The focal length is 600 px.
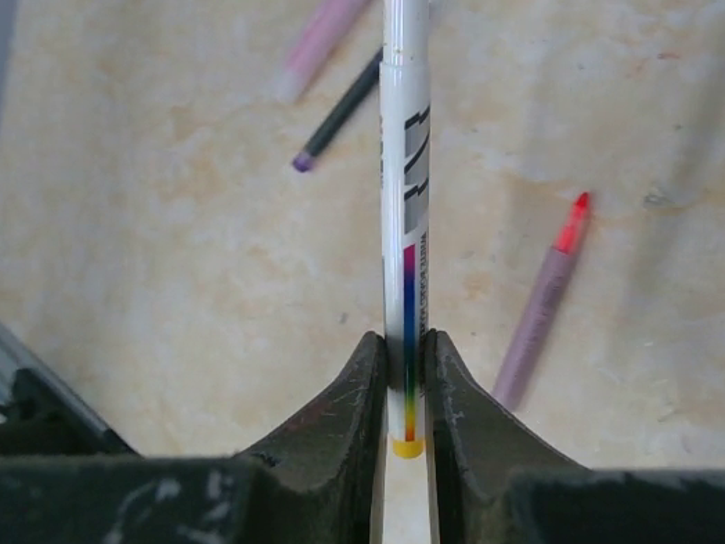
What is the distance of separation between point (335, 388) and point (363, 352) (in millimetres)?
22

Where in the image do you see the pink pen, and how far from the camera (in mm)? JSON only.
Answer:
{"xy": [543, 307], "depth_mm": 248}

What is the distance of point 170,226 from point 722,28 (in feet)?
1.181

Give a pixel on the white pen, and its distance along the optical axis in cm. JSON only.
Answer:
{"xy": [404, 133], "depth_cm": 11.5}

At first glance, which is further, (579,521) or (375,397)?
(375,397)

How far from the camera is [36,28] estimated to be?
59.7 centimetres

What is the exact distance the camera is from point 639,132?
0.737 ft

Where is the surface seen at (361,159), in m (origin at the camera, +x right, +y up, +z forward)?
(0.000, 0.060, 0.321)

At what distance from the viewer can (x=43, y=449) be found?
1.639 feet

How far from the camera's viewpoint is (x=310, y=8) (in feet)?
1.143

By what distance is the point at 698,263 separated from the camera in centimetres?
21.0

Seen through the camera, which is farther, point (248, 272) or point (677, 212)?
point (248, 272)

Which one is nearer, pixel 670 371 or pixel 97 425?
pixel 670 371

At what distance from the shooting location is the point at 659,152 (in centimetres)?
21.9

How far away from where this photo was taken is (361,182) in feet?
1.051

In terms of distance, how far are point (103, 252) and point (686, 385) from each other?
441 millimetres

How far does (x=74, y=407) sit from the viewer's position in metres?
0.521

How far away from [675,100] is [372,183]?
0.500ft

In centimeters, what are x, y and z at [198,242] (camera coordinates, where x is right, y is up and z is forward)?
(-10.9, 2.0, 41.6)
